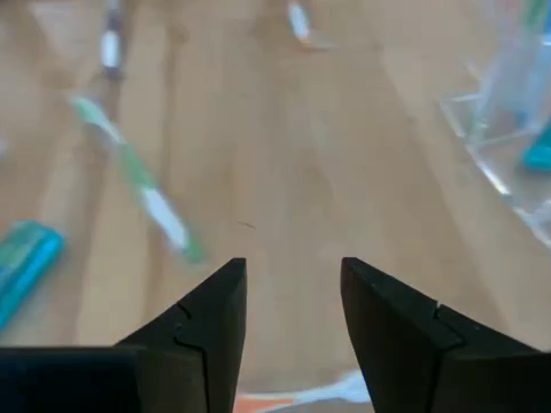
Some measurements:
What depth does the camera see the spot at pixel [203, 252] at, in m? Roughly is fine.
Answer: I'd say 0.23 meters.
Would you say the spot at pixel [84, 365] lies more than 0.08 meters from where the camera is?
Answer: No
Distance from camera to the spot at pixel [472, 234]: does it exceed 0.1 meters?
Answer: Yes
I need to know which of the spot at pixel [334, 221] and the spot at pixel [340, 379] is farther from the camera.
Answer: The spot at pixel [334, 221] is more distant.
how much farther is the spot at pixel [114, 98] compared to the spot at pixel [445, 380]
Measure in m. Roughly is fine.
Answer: The spot at pixel [114, 98] is 0.26 meters farther back.
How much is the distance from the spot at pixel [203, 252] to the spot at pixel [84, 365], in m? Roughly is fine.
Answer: The distance is about 0.20 meters.
